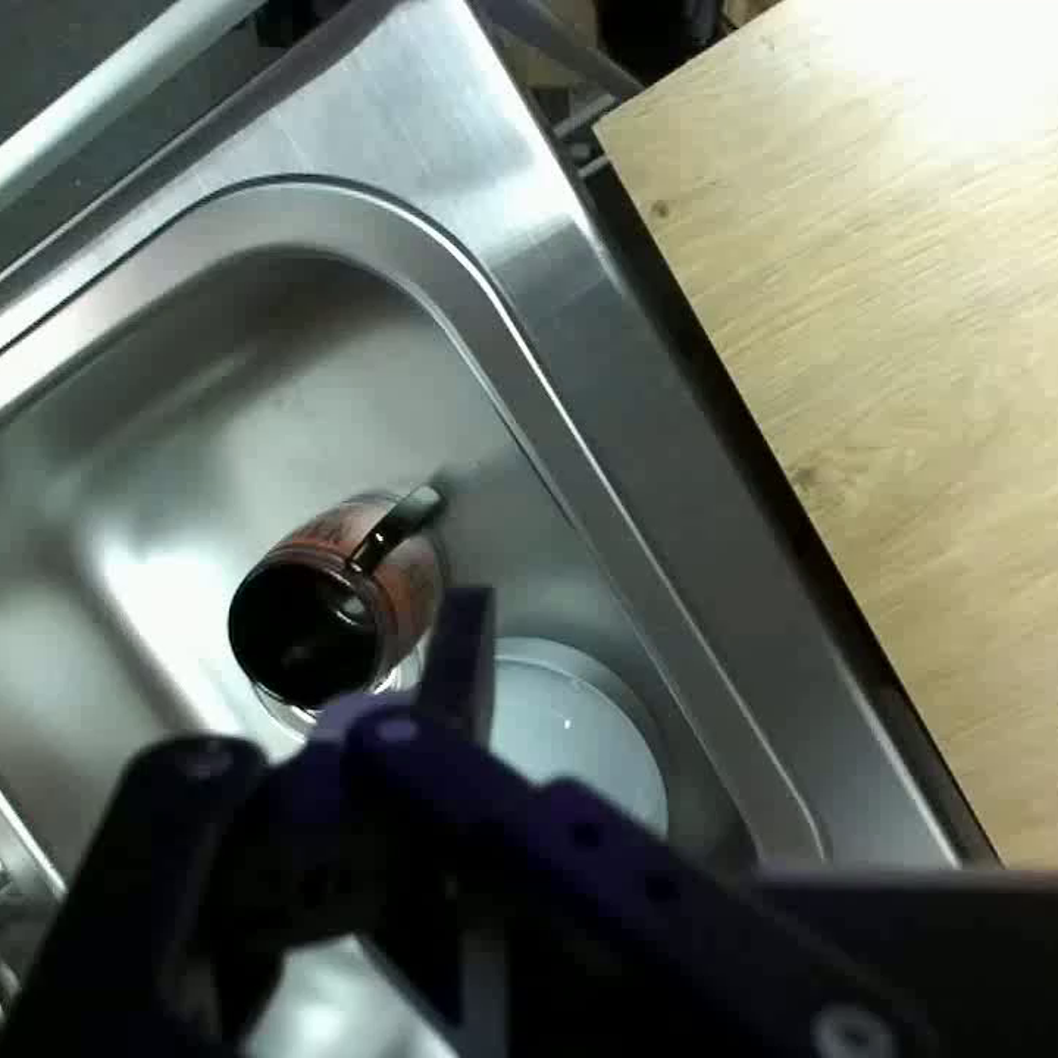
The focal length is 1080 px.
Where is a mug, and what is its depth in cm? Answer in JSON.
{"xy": [338, 597], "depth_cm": 54.9}
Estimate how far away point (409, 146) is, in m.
0.437
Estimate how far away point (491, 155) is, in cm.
43.1
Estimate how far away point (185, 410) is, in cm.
63.2
